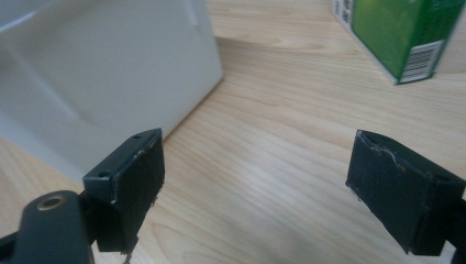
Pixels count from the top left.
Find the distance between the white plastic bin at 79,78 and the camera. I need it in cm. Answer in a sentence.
Its depth is about 13.0 cm.
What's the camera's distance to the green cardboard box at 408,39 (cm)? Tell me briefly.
Roughly 16.2 cm.
